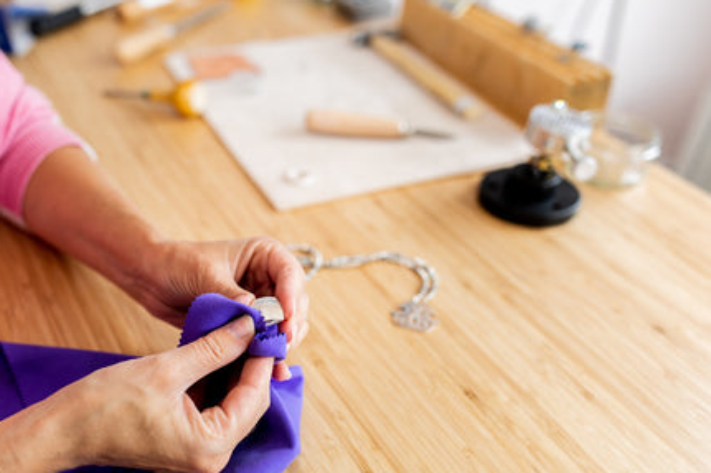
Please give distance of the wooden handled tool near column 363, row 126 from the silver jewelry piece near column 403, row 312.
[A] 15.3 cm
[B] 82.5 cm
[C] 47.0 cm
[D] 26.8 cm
D

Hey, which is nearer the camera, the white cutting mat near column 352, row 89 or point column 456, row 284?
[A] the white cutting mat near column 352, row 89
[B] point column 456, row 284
B

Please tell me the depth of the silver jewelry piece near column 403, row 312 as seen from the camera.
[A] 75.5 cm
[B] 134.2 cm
A

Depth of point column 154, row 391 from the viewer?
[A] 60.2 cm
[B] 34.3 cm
A

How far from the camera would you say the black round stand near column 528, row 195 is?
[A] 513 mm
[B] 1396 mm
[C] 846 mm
C

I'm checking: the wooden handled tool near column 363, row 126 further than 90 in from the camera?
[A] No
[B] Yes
A

